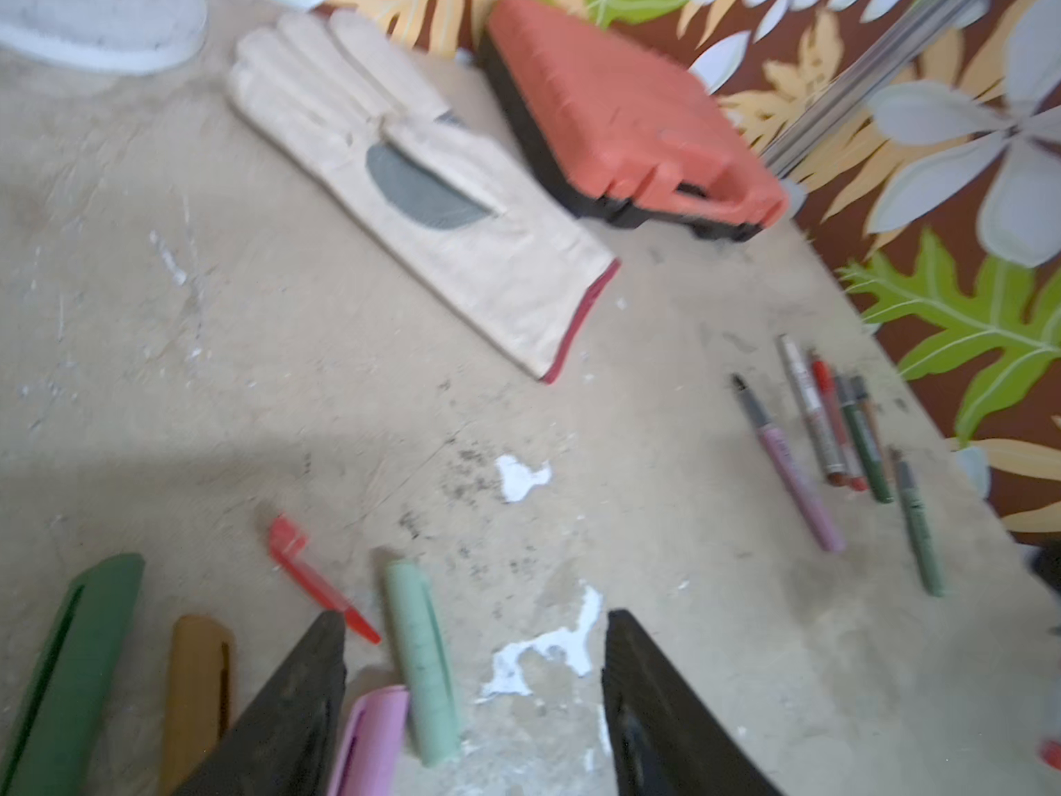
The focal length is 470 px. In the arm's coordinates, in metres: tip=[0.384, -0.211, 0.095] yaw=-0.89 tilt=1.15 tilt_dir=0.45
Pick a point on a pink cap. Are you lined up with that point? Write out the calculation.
Pink cap: at (374, 734)
Spot straight below the gripper: (366, 675)
Offset right in the image ~ 0.002 m
Offset up in the image ~ -0.015 m
Image right, in the arm's axes = (cos(yaw), sin(yaw)) = (cos(-0.89), sin(-0.89)) = (0.629, -0.777)
Image up, in the arm's axes = (-sin(yaw), cos(yaw)) = (0.777, 0.629)
Move = offset right * image right + offset up * image up = 0.002 * (0.629, -0.777) + (-0.015) * (0.777, 0.629) = (-0.010, -0.011) m
Target = tip + move = (0.384, -0.211) + (-0.010, -0.011) = (0.374, -0.222) m
Distance to move = sqrt((-0.010)**2 + (-0.011)**2) = 0.015 m
Lined up (within 0.02 m)? 0.015 < 0.02, so yes
